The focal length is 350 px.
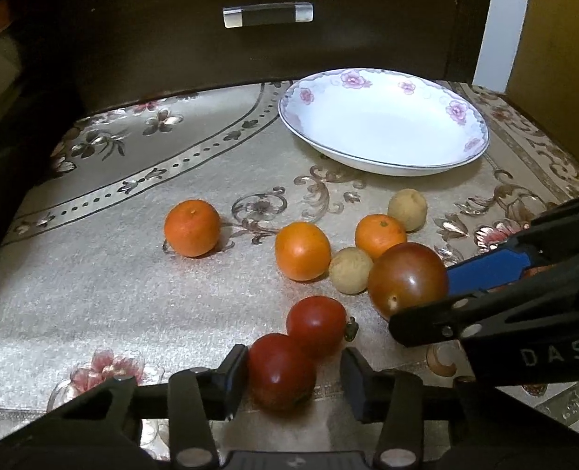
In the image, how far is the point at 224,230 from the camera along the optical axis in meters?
0.224

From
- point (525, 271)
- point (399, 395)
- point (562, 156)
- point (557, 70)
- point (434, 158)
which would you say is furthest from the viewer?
point (557, 70)

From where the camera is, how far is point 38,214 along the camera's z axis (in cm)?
24.3

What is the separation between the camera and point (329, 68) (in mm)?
369

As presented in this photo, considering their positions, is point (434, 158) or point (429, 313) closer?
point (429, 313)

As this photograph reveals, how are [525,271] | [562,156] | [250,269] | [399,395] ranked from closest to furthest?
[399,395] < [525,271] < [250,269] < [562,156]

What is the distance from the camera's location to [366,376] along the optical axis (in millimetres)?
101

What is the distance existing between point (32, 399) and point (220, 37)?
359 millimetres

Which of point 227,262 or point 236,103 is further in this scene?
point 236,103

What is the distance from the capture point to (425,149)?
0.277 m

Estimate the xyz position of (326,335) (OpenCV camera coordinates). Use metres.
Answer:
(0.016, 0.045, 0.149)

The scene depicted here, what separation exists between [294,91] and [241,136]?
6.4 centimetres

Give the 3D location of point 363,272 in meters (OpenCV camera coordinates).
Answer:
(0.039, 0.020, 0.180)

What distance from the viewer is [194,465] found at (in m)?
0.054

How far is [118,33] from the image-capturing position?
0.291m

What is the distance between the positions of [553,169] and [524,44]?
2.389 feet

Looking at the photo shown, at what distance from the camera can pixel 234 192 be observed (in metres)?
0.251

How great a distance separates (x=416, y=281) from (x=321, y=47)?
305 mm

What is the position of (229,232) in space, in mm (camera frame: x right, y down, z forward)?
(-39, -2, 223)

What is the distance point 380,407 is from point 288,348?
0.056m

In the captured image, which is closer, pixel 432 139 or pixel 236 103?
pixel 432 139

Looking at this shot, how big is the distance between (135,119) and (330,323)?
309 millimetres

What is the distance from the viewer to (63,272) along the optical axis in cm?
19.9
